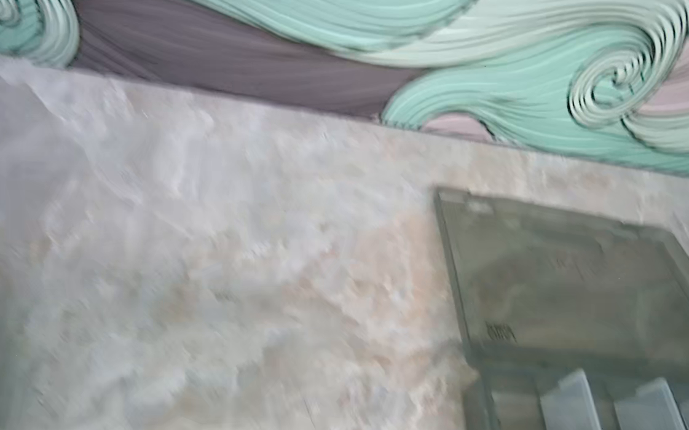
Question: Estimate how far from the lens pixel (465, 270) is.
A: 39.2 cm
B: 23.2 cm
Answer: A

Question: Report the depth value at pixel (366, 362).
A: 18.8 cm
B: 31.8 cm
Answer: B

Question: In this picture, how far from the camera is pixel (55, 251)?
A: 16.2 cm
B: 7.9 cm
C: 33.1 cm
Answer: C

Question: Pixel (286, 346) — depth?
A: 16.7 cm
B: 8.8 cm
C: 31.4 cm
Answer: C

